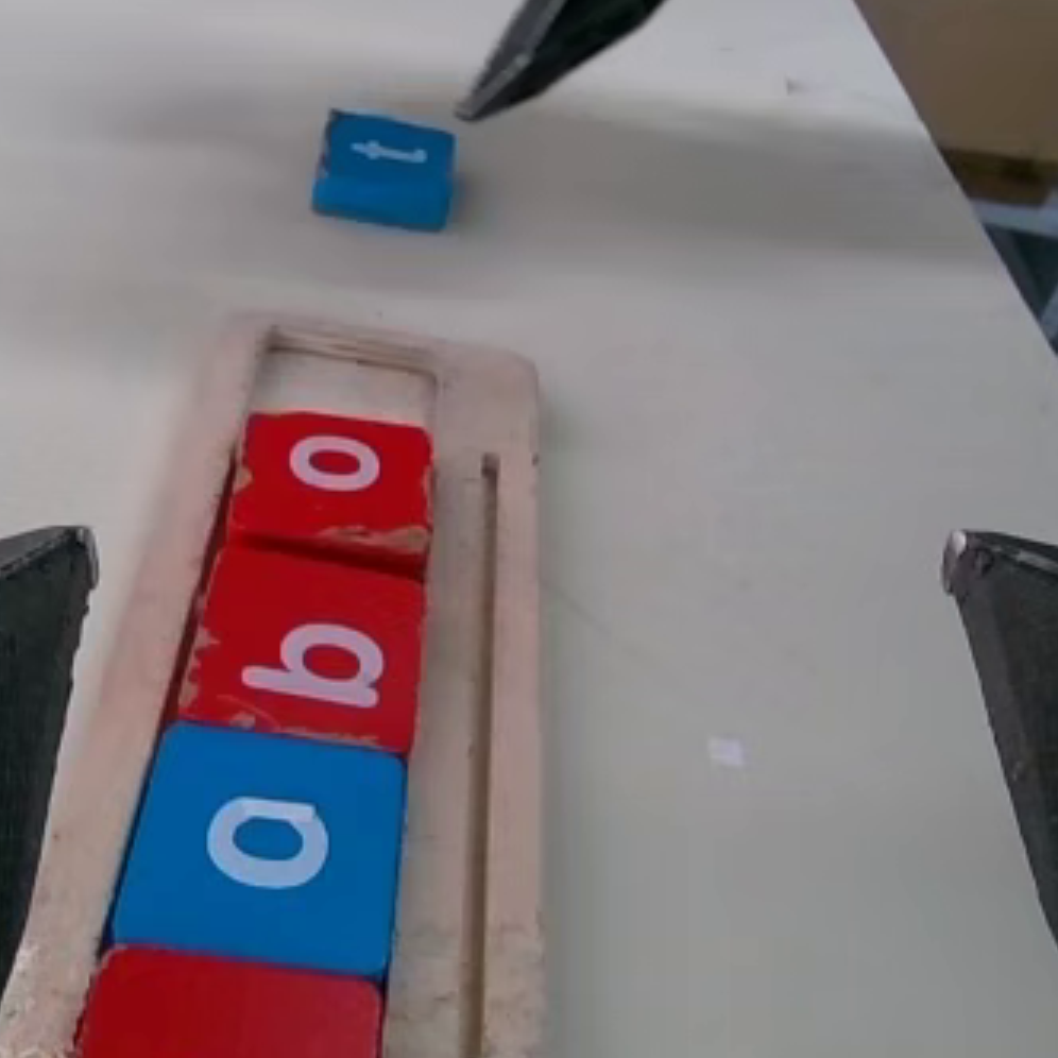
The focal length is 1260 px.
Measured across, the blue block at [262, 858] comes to 3 cm.
